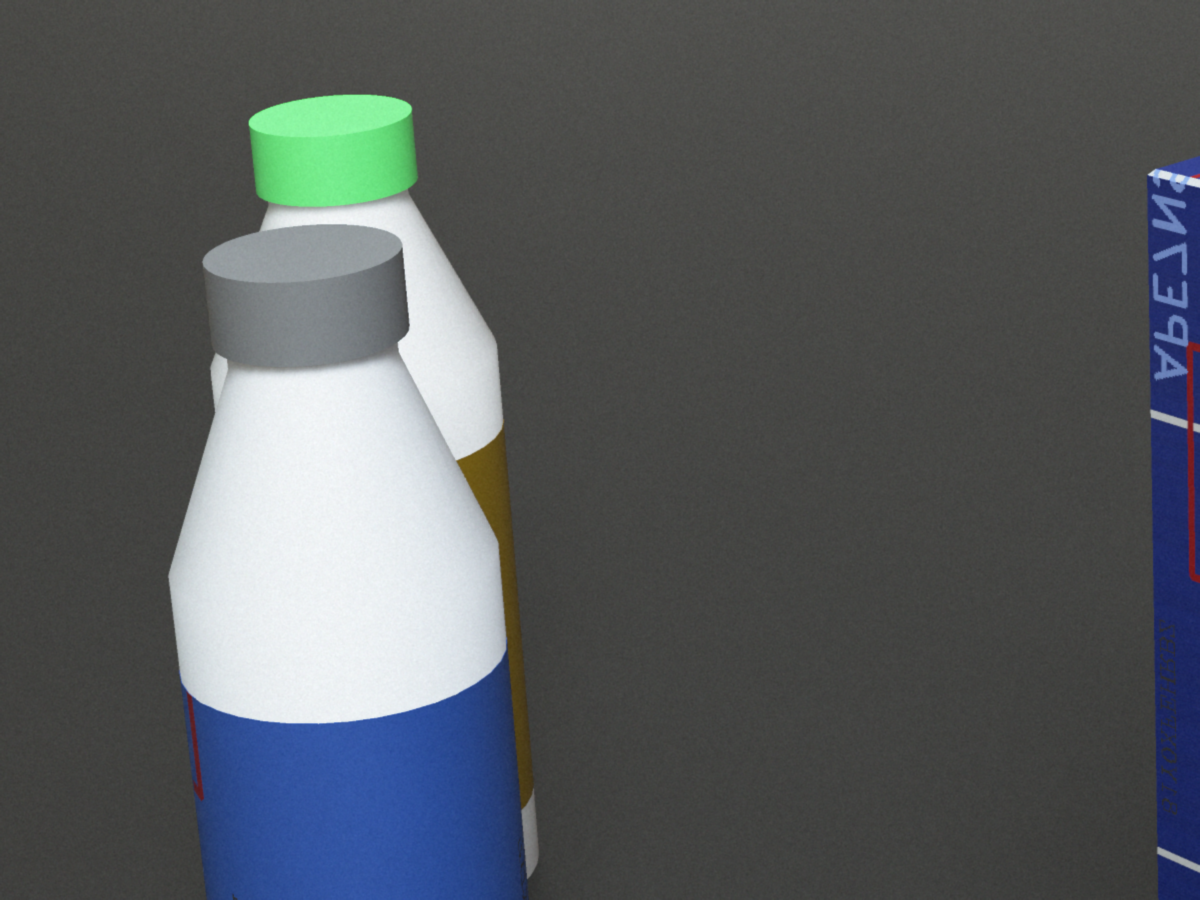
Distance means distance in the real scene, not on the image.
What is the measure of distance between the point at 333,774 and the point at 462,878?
0.029 meters

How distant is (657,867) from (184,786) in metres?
0.111

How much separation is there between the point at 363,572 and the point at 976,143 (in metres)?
0.684

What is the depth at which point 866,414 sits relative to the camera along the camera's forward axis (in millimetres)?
920

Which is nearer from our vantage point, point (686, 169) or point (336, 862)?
point (336, 862)

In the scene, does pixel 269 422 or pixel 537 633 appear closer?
pixel 269 422

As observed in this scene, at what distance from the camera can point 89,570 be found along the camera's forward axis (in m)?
0.852

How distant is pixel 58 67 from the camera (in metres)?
1.367

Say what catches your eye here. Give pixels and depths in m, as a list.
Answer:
- bottle [339, 600]: 0.514 m

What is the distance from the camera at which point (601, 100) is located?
1258mm

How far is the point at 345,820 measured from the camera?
524 millimetres

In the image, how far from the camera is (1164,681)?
1.539 ft

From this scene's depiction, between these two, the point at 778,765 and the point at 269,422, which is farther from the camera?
the point at 778,765

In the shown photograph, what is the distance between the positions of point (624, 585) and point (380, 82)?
52.4 centimetres

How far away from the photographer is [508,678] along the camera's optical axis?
542 mm

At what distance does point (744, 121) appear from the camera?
1.216 meters

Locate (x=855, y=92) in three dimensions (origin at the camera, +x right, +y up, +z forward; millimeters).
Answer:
(91, 128, 1243)

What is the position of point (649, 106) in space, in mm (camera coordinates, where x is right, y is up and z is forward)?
(18, 123, 1245)
